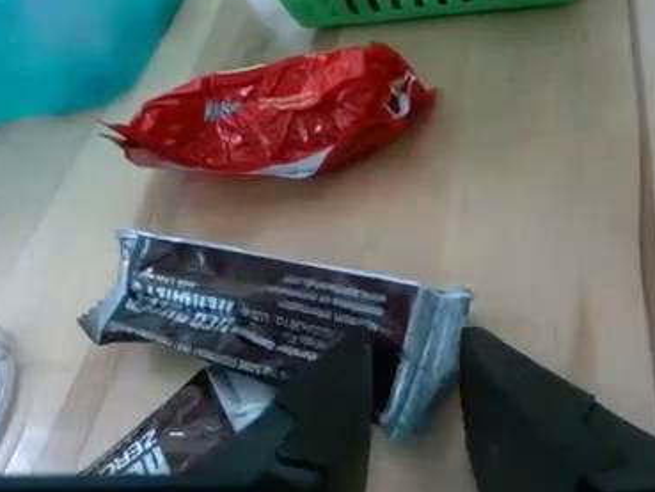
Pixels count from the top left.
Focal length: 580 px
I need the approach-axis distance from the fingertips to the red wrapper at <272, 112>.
4.6 cm.
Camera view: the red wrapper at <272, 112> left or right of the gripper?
Left.
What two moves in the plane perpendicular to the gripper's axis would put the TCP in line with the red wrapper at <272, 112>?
Left by 3.3 cm, up by 4.0 cm.
